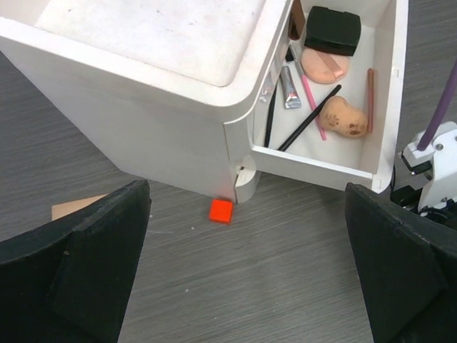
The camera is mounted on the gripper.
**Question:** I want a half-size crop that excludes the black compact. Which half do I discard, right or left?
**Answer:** right

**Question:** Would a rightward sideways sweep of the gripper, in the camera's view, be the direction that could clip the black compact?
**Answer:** yes

